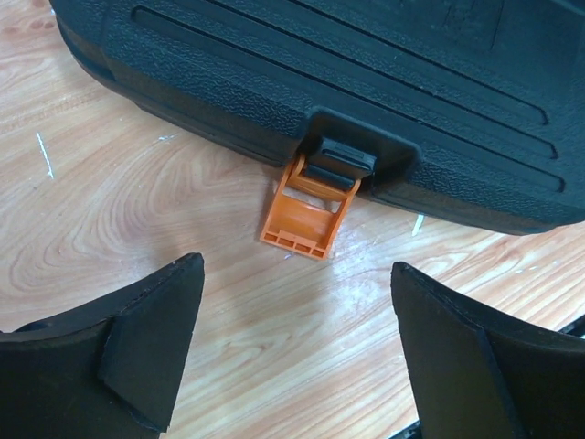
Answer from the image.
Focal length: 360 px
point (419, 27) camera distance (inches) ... 5
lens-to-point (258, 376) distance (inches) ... 7
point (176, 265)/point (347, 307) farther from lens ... point (347, 307)
